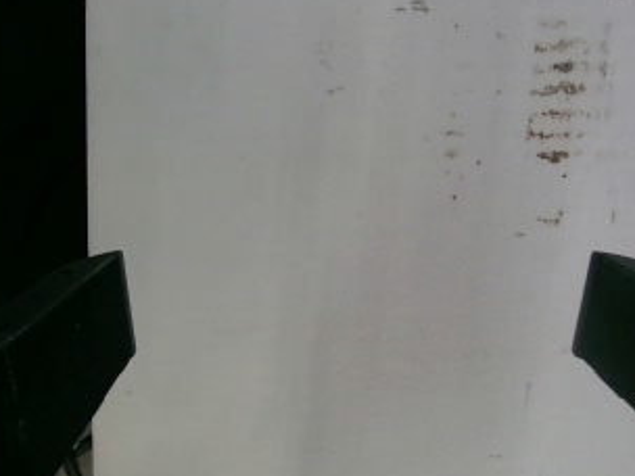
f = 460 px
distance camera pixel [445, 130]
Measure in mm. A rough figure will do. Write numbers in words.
Two hundred thirty-two millimetres.

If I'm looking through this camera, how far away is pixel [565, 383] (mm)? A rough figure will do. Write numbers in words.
Two hundred fifty-one millimetres.

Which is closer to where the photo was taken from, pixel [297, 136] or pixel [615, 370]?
Pixel [615, 370].

